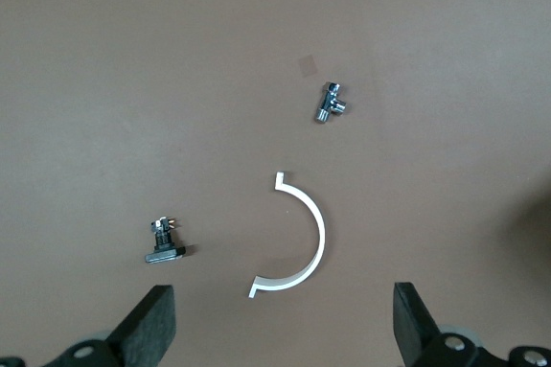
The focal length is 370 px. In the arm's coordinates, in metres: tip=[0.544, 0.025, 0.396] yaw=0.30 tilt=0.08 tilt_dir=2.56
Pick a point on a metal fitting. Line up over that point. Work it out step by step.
Metal fitting: at (331, 104)
Where the gripper would land: (316, 184)
Error right in the picture ≈ 0.024 m
Error up in the picture ≈ 0.120 m
Picture right, in the arm's axes = (cos(yaw), sin(yaw)) = (cos(0.30), sin(0.30)) = (0.955, 0.296)
Picture up, in the arm's axes = (-sin(yaw), cos(yaw)) = (-0.296, 0.955)
Move = error right × picture right + error up × picture up = 0.024 × (0.955, 0.296) + 0.120 × (-0.296, 0.955) = (-0.013, 0.122) m
Target = tip + move = (0.544, 0.025) + (-0.013, 0.122) = (0.531, 0.147) m
Distance to move = √((-0.013)² + 0.122²) = 0.123 m
Lined up to begin with (within 0.02 m)? 0.123 ≥ 0.02, so no
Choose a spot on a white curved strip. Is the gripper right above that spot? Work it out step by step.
White curved strip: at (264, 284)
Where the gripper would land: (316, 184)
Error right in the picture ≈ -0.081 m
Error up in the picture ≈ -0.150 m
Picture right, in the arm's axes = (cos(yaw), sin(yaw)) = (cos(0.30), sin(0.30)) = (0.955, 0.296)
Picture up, in the arm's axes = (-sin(yaw), cos(yaw)) = (-0.296, 0.955)
Move = error right × picture right + error up × picture up = -0.081 × (0.955, 0.296) + (-0.150) × (-0.296, 0.955) = (-0.033, -0.167) m
Target = tip + move = (0.544, 0.025) + (-0.033, -0.167) = (0.511, -0.142) m
Distance to move = √((-0.033)² + (-0.167)²) = 0.170 m
Lined up (within 0.02 m)? 0.170 ≥ 0.02, so no
